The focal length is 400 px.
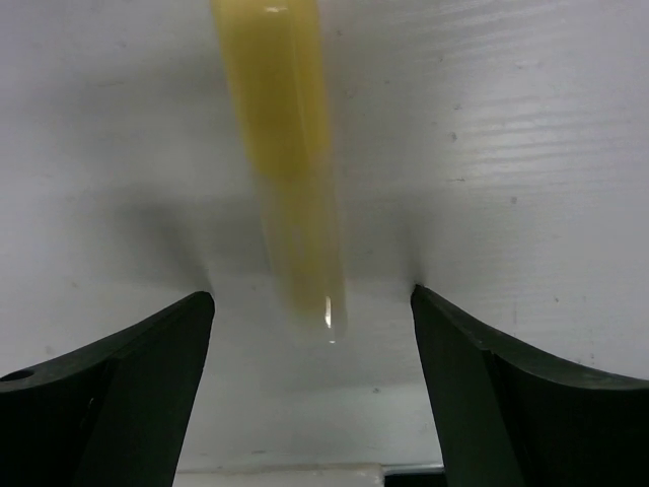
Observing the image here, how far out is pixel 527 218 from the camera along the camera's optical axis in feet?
0.420

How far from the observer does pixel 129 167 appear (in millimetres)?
122

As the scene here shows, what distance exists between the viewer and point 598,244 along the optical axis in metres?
0.133

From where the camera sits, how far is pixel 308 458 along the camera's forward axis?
22.8 centimetres

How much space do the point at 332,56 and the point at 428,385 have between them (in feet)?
0.336

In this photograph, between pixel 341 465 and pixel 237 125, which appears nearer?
pixel 237 125

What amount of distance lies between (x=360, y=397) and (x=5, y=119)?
171 mm

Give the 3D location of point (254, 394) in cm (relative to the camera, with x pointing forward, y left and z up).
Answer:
(19.1, 3.5, -7.1)

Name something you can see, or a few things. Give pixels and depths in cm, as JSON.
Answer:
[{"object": "highlighter", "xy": [287, 152], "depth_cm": 11.5}]

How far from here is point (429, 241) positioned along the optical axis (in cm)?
13.5

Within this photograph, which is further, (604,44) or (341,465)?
(341,465)

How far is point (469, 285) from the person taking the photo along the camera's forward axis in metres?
0.146

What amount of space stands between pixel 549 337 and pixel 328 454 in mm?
136

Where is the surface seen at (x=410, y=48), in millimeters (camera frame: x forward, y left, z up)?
(99, -21, 50)

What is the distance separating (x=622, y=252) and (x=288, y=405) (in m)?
0.154

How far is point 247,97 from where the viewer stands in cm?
10.6

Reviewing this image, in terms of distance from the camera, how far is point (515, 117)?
10.9 cm

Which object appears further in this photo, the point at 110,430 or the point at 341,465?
the point at 341,465
